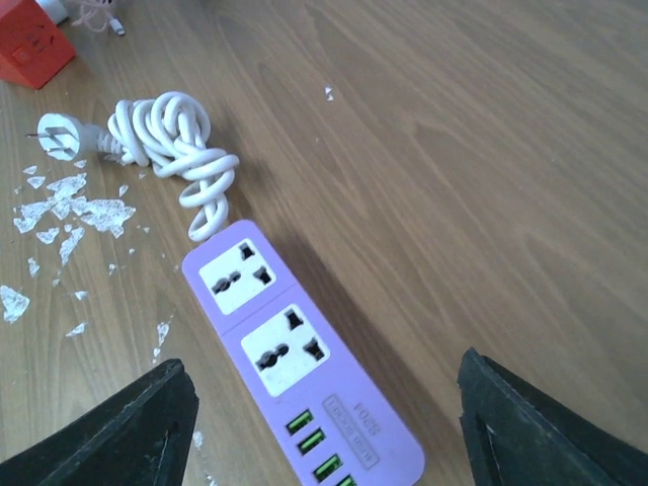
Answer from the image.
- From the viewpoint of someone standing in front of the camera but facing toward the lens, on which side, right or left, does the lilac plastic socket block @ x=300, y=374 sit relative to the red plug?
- Left.
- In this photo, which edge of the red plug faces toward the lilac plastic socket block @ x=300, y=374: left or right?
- Right.
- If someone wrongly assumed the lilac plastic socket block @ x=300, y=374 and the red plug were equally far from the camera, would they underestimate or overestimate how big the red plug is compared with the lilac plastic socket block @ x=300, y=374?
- Underestimate.
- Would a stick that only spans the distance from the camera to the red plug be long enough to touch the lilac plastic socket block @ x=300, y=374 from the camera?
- Yes.
